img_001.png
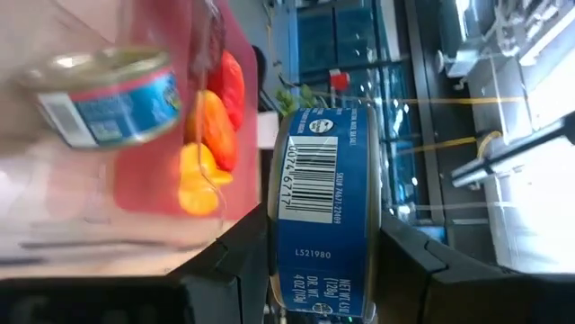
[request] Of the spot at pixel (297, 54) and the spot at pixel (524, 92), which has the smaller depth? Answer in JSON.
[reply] {"result": "spot at pixel (524, 92)"}
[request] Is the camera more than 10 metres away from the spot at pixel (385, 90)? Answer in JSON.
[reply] {"result": false}
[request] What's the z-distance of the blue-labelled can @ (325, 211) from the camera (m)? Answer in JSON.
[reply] {"result_m": 0.08}
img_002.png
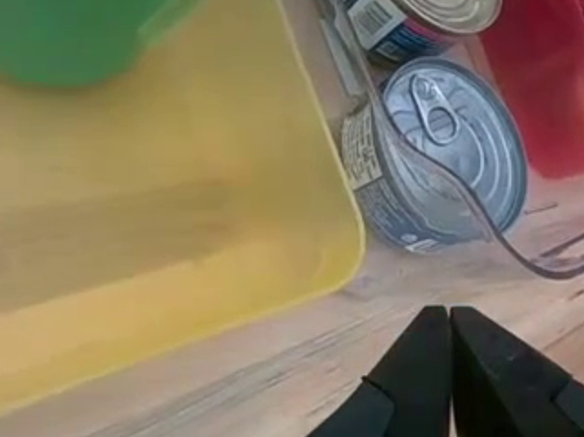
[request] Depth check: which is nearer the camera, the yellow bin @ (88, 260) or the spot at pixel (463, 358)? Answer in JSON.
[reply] {"result": "spot at pixel (463, 358)"}
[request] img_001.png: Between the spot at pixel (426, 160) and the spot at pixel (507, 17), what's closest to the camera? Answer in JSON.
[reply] {"result": "spot at pixel (507, 17)"}
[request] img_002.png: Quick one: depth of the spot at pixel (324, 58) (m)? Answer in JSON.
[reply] {"result_m": 0.28}
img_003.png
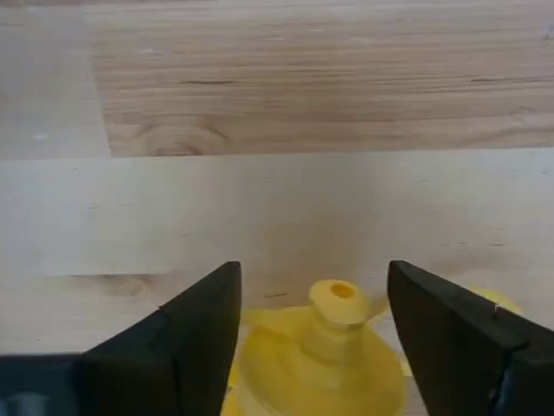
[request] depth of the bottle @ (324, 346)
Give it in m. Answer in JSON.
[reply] {"result_m": 0.09}
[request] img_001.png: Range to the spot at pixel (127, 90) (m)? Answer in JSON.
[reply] {"result_m": 0.17}
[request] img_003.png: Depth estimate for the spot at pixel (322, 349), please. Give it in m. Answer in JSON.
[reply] {"result_m": 0.09}
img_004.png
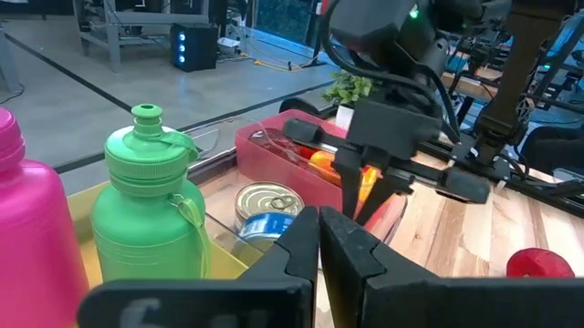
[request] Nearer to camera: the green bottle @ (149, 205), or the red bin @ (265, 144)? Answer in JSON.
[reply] {"result": "green bottle"}
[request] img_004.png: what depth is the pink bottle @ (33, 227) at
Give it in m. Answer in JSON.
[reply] {"result_m": 0.19}
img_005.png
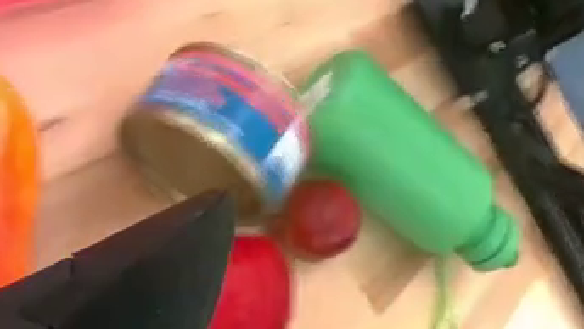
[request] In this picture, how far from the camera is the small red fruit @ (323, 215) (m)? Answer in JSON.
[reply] {"result_m": 0.30}
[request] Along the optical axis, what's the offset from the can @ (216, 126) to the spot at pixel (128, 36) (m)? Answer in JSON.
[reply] {"result_m": 0.07}
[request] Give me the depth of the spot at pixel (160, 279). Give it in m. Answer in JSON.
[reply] {"result_m": 0.08}
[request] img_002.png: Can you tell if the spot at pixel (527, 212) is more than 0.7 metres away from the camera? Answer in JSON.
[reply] {"result": false}
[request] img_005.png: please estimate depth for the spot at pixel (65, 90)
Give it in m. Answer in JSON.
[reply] {"result_m": 0.29}
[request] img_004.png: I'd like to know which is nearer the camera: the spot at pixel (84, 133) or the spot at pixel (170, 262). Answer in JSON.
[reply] {"result": "spot at pixel (170, 262)"}
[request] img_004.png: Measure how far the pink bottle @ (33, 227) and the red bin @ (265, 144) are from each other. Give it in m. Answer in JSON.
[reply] {"result_m": 0.31}
